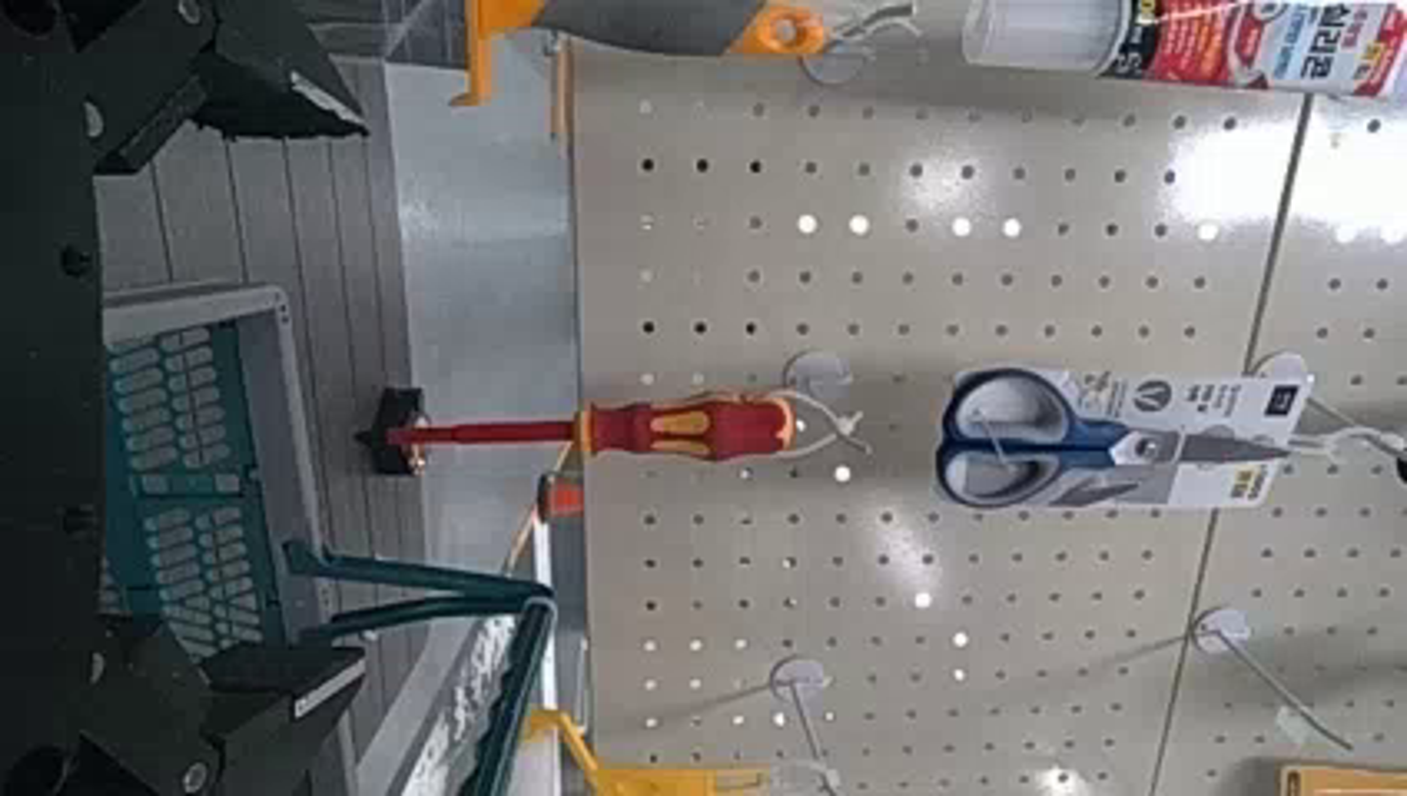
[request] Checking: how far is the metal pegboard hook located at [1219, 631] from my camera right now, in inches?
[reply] Somewhere near 19 inches.
